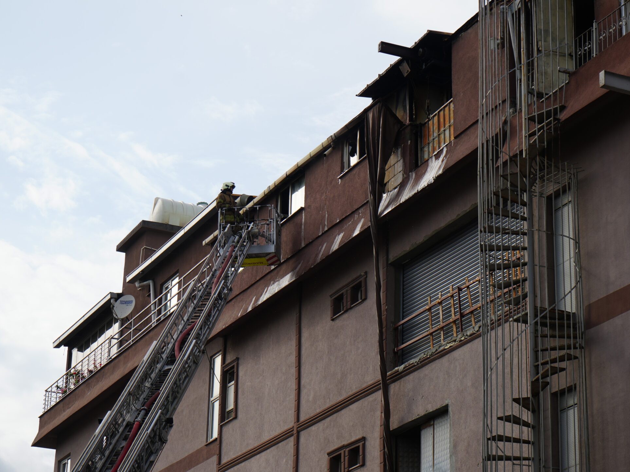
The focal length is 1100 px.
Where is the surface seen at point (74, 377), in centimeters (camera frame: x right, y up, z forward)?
(-792, -467, 3634)

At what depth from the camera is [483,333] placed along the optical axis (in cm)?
1658

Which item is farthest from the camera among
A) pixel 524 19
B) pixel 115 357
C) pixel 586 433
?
pixel 115 357

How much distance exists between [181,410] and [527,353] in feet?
46.1

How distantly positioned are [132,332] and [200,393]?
5839mm

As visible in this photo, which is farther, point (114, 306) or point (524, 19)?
point (114, 306)

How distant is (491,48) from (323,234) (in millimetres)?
6327

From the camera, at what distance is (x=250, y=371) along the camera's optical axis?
2548 centimetres

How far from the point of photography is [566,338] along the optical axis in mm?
15604

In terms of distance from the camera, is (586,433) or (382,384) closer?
(586,433)

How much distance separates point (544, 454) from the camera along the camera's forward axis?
15.6 meters

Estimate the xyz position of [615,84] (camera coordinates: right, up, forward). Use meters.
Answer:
(3.94, 1.99, 14.50)

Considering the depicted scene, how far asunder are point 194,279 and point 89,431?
9750mm

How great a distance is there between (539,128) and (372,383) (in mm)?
6218

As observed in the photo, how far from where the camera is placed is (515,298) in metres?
16.2

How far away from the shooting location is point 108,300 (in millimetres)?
35026

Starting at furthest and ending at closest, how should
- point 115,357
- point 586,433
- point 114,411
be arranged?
point 115,357 > point 114,411 > point 586,433

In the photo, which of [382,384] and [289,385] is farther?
[289,385]

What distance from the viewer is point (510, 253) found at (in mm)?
18049

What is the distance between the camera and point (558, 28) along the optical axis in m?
17.5

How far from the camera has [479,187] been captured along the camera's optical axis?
17.1 m

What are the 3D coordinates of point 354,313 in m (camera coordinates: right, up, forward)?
(0.78, -1.54, 21.94)

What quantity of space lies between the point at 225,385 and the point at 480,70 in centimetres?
1124
